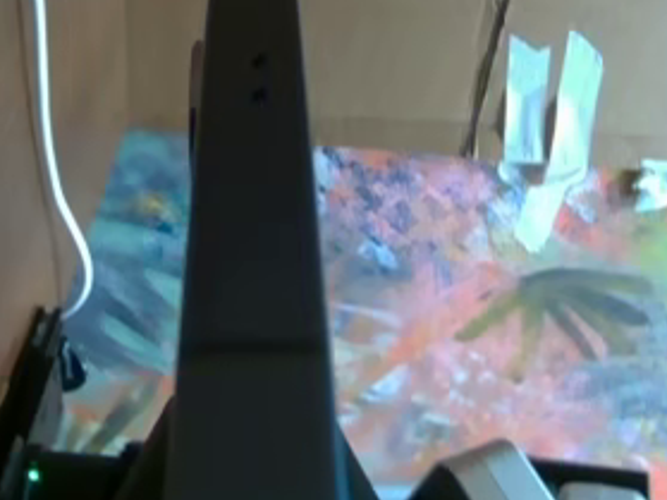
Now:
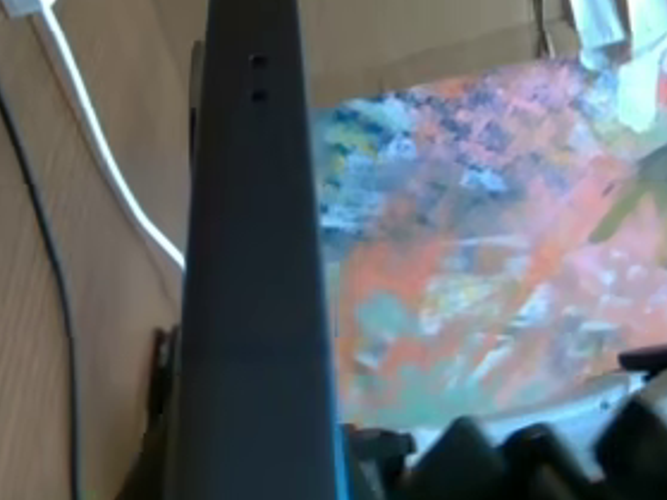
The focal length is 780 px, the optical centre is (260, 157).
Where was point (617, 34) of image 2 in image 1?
[537, 157]
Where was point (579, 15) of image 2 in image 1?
[510, 129]
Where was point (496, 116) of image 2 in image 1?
[408, 197]
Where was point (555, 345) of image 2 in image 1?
[396, 427]
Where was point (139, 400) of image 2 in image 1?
[4, 373]
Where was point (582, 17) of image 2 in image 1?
[511, 132]
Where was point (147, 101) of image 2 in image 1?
[92, 83]
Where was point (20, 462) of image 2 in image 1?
out of view
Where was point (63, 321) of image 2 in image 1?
out of view
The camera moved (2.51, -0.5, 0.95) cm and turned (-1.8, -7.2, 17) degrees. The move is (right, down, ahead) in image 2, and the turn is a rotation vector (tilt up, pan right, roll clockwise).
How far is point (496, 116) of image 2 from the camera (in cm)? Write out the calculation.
Match in image 1: (408, 197)
Lens distortion: small
Corrected for the turn = (408, 197) rotated by (1.8, 7.2, -17) degrees = (513, 112)
Shift in x = 513 - 496 = 17 px
Pixels from centre = 513 - 260 = 253 px
Depth = (focal length * move right - pixels from centre * move ahead) / shift = (780 * 2.51 - 253 * 0.95) / 17 = (1957.8 - 240.35) / 17 = 1717.45 / 17 = 101.0 cm
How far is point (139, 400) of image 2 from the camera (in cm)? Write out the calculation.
Match in image 1: (4, 373)
Lens distortion: small
Corrected for the turn = (4, 373) rotated by (1.8, 7.2, -17) degrees = (176, 390)
Shift in x = 176 - 139 = 37 px
Pixels from centre = 176 - 260 = -84 px
Depth = (focal length * move right - pixels from centre * move ahead) / shift = (780 * 2.51 - (-84) * 0.95) / 37 = (1957.8 - (-79.8)) / 37 = 2037.6 / 37 = 55.1 cm
